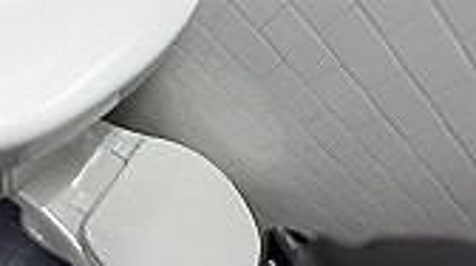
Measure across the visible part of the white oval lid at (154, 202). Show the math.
True size ≈ 36.9 cm
Edges: (100, 202), (242, 202)
Size in the image = 242 - 100 = 142 px
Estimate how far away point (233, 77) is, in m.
0.55
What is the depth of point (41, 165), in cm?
47.6
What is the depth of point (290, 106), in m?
0.55
